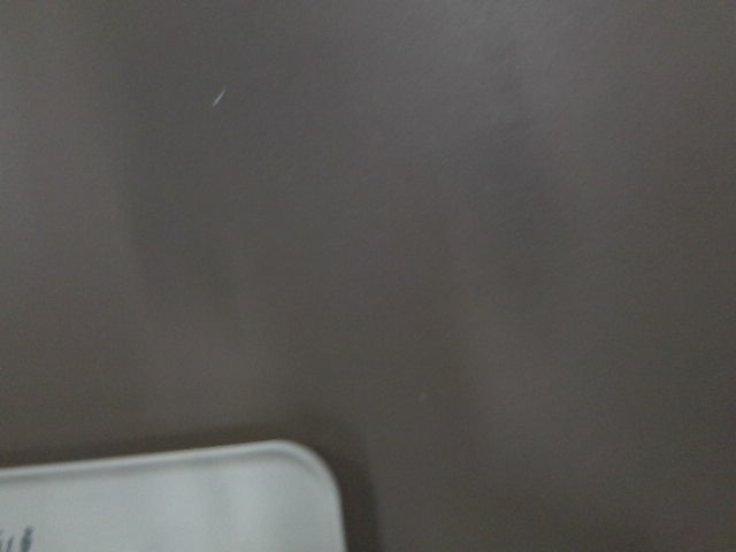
Measured from the camera, the point at 681,508 is 25.3 cm away.
Measured from the camera, the point at 166,216 is 29.7 cm away.
Measured from the camera, the point at 222,510 is 28.9 cm away.
Measured from the camera, the point at 277,343 is 28.6 cm away.
